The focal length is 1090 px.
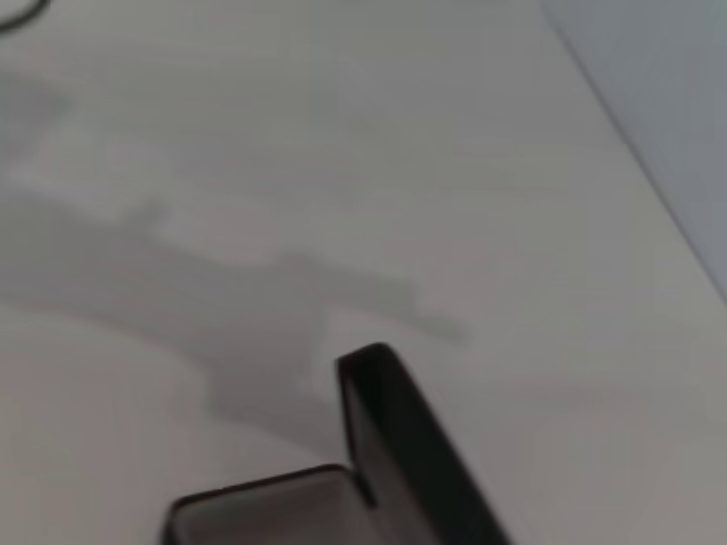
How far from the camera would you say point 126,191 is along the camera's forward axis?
1.501ft

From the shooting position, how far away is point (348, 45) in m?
0.61

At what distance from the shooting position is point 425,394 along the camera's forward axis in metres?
0.42

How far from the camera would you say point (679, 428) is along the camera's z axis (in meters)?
0.44

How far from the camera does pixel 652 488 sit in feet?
1.36

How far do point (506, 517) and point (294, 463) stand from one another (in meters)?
0.08

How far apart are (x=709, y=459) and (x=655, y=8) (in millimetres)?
257

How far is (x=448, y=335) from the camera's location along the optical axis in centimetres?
44.6

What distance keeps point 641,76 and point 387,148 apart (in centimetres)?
15.1

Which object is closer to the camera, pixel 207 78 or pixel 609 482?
pixel 609 482

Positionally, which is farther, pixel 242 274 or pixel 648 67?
pixel 648 67

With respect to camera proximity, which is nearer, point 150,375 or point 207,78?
point 150,375

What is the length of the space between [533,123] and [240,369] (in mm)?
273

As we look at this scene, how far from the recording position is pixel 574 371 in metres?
0.45

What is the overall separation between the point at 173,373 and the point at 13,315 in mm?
60

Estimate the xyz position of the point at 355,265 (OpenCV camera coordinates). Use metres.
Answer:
(-0.003, -0.003, 0.463)

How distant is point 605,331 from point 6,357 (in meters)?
0.25

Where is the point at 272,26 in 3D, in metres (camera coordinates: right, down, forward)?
(-0.051, -0.138, 0.606)

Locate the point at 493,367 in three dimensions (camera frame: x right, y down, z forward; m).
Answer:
(0.052, 0.038, 0.440)

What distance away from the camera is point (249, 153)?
1.653 ft

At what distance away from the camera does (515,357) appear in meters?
0.45
